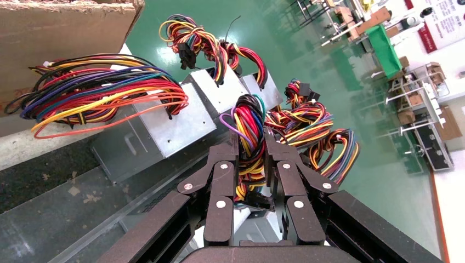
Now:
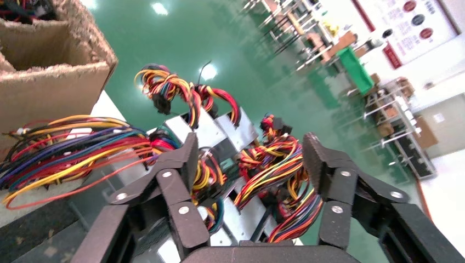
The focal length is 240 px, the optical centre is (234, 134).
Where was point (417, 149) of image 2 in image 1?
[437, 140]
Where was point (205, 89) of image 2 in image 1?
[231, 47]
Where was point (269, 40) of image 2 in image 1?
[295, 11]
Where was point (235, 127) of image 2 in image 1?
[260, 89]
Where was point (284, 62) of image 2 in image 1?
[309, 36]
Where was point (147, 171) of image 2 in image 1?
[170, 120]
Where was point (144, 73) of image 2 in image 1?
[170, 23]
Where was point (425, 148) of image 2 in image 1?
[446, 140]
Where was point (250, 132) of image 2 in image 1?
[274, 97]
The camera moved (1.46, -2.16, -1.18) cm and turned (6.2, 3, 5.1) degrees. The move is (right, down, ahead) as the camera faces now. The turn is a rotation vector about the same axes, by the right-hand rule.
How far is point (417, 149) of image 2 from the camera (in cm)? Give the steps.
Match in image 1: (437, 140)
Lens distortion: small
Without the rotation = (437, 140) rotated by (-6.2, -3, -5.1) degrees = (418, 148)
Shift in x = 418 − 417 = 1 px, too small to triangulate
Estimated depth ≈ 575.3 cm
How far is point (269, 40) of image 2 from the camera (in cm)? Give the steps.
Match in image 1: (295, 11)
Lens distortion: small
Without the rotation = (295, 11) rotated by (-6.2, -3, -5.1) degrees = (270, 39)
Shift in x = 270 − 269 = 1 px, too small to triangulate
Estimated depth ≈ 407.3 cm
